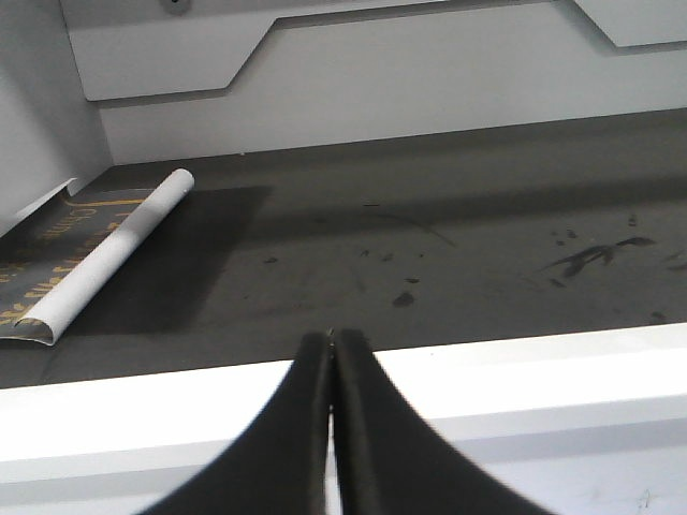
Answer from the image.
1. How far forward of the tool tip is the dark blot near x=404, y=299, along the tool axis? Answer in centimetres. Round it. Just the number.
31
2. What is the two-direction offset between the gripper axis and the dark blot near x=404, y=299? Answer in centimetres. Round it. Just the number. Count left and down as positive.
[-7, 16]
